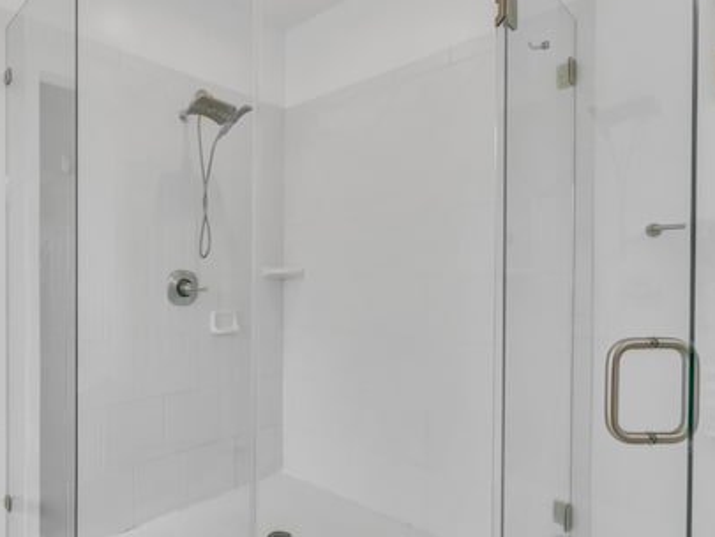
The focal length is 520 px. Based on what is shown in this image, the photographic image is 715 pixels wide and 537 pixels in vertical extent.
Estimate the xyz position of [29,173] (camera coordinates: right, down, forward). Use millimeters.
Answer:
(-1079, -310, 1621)

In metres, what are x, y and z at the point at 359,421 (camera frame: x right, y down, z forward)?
(0.00, 0.75, 2.52)

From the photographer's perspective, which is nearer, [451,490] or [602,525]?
[602,525]

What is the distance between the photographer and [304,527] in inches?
87.0

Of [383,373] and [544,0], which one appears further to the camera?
[383,373]

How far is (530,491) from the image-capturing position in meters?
1.50

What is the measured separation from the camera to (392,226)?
242 centimetres

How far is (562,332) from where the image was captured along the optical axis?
1.53 meters

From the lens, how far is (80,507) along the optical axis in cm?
139

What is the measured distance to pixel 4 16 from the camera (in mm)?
1786

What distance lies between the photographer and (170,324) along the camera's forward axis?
1.45m

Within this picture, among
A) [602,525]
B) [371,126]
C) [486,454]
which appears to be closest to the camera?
[602,525]

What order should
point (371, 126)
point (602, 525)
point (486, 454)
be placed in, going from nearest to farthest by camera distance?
point (602, 525)
point (486, 454)
point (371, 126)

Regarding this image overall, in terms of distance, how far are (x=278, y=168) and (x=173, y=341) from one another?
1.58 m

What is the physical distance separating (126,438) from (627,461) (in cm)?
130

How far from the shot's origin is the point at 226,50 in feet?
5.19

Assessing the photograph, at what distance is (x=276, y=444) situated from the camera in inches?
110

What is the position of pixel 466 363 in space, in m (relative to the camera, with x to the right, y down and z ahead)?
(0.44, 0.39, 2.17)

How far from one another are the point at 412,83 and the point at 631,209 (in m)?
1.34

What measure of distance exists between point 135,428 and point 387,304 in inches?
51.3

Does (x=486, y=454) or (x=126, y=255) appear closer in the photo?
(x=126, y=255)

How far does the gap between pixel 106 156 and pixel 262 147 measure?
4.54ft

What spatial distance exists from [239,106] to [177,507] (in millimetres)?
1205
